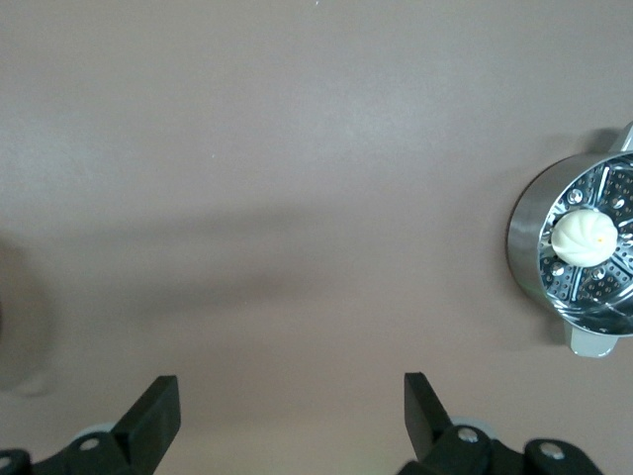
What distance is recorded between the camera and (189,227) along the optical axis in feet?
1.754

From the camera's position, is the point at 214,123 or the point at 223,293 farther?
the point at 223,293

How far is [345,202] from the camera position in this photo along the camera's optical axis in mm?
530

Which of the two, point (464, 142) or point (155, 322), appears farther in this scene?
point (155, 322)

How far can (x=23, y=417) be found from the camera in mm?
595

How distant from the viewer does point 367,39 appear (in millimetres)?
486

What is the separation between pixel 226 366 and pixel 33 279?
30.5 cm

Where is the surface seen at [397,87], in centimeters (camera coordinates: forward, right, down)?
(49.9, 10.2, -19.8)

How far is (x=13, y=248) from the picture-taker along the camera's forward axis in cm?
53.8

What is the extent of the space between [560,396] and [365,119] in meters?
0.523

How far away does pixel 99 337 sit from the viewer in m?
0.568

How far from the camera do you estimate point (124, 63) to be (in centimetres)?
49.0

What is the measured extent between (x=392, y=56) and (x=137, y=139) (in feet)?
1.155

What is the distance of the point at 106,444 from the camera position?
4.04 inches

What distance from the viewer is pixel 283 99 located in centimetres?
50.1

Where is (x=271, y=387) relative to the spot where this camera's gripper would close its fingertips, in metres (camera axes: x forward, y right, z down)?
(0.423, -0.062, 0.168)

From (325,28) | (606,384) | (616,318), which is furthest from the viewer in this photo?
(606,384)

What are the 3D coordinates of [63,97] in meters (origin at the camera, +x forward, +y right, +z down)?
(0.497, -0.335, -0.186)

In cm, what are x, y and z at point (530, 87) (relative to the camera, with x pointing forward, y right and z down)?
(50.0, 27.9, -20.0)

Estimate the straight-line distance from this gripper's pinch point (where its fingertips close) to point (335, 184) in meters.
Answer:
0.386

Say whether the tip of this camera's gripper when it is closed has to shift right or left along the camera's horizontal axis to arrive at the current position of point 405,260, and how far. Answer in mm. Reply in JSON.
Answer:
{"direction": "right", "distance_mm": 134}

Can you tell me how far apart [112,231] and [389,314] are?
16.27 inches

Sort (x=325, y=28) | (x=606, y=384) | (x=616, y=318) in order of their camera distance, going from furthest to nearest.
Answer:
1. (x=606, y=384)
2. (x=616, y=318)
3. (x=325, y=28)

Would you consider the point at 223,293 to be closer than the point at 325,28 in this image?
No

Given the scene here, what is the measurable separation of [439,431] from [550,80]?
54.0 cm

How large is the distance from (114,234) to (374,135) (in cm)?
38.6

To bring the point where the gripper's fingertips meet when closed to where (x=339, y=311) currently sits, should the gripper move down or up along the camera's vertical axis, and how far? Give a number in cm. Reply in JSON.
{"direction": "down", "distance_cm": 4.6}
